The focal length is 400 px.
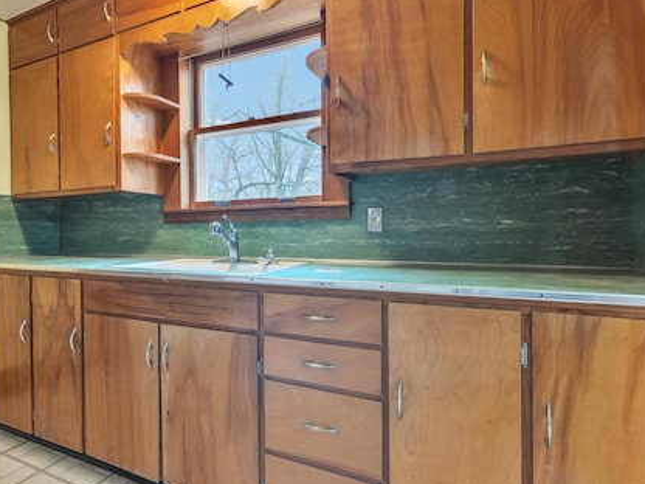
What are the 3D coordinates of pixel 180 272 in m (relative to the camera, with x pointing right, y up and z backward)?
(-0.56, -0.12, -1.51)

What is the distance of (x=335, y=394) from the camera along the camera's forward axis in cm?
129

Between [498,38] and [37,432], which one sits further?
[37,432]

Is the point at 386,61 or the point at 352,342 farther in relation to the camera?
the point at 386,61

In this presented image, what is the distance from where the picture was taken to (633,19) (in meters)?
1.28

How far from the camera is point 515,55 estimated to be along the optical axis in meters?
1.38

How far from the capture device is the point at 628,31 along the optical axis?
128cm

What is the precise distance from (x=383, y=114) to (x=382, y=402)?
101 centimetres

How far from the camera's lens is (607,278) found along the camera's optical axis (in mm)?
1370

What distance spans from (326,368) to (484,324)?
49cm

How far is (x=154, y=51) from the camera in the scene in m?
2.27

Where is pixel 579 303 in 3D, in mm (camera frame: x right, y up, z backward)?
(622, -150, -1069)

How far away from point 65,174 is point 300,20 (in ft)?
5.28

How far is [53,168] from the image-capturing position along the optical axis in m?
2.31

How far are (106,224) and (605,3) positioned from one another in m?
2.74

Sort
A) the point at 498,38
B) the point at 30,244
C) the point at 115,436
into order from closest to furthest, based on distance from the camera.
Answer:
1. the point at 498,38
2. the point at 115,436
3. the point at 30,244

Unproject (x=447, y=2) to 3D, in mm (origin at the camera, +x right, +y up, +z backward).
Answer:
(420, 828, -1440)

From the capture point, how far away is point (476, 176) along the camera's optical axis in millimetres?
1754

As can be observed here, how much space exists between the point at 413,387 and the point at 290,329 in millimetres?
415

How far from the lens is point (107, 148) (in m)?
2.13

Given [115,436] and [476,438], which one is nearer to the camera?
[476,438]

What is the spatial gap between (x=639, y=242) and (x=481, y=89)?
77 cm

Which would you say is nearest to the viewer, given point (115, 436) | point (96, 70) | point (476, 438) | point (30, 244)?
point (476, 438)
